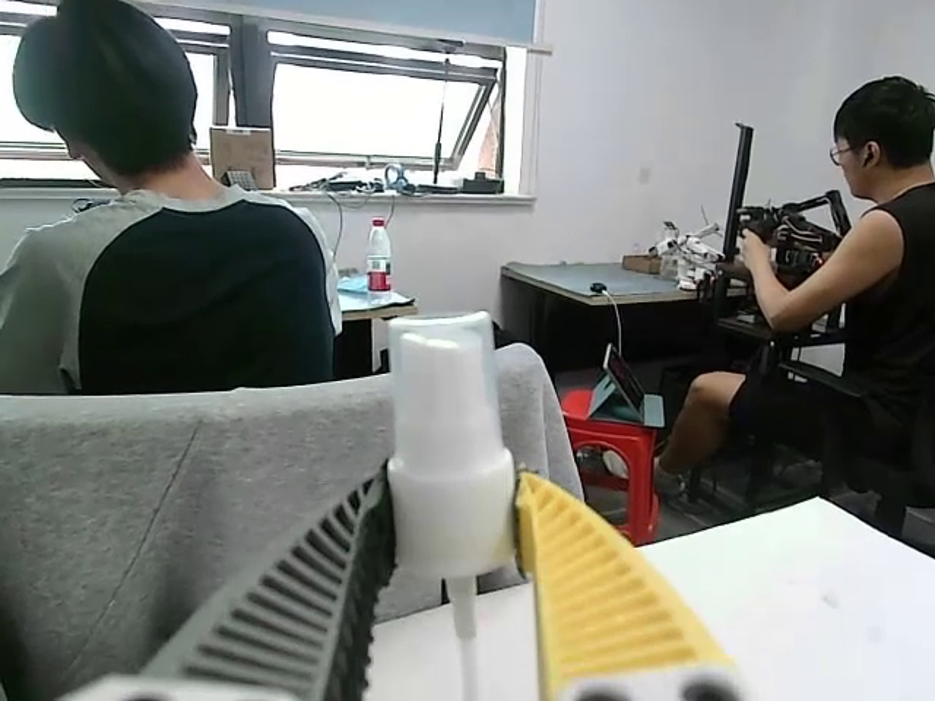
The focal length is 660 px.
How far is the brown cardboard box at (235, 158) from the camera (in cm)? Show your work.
Real span ~ 17.8 cm
Edge pixels: (211, 158), (273, 158)
Span in pixels = 273 - 211 = 62 px
Depth = focal length * real span / span in pixels = 660 * 17.8 / 62 = 189.5 cm
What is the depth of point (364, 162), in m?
2.318
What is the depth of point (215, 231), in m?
0.806
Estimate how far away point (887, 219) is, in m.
1.369
